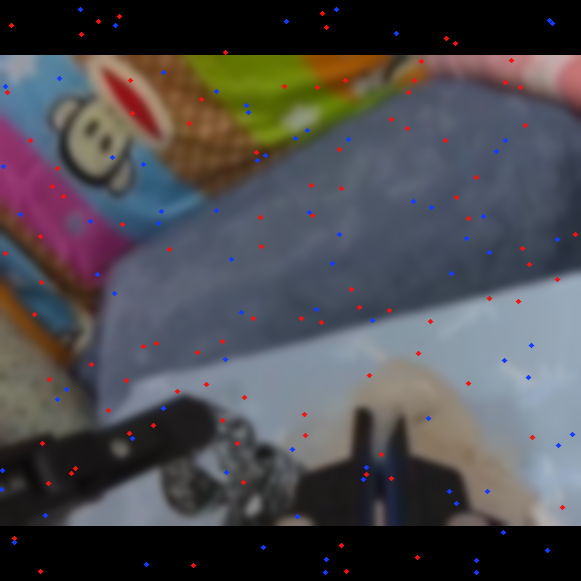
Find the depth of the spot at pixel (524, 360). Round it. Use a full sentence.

The spot at pixel (524, 360) sits 33 cm from the camera.

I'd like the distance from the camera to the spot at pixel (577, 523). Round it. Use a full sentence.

The estimated depth of the spot at pixel (577, 523) from the camera is 23 cm.

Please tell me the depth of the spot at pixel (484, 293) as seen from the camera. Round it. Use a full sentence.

The picture puts the spot at pixel (484, 293) at a depth of 60 cm.

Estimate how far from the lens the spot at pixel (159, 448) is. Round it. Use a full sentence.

The estimated depth of the spot at pixel (159, 448) from the camera is 16 cm.

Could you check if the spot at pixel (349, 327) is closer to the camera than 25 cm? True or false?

false

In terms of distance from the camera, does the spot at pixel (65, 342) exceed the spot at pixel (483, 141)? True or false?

true

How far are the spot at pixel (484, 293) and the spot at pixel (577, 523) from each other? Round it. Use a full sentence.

A straight line from the spot at pixel (484, 293) to the spot at pixel (577, 523) would be 39 cm long.

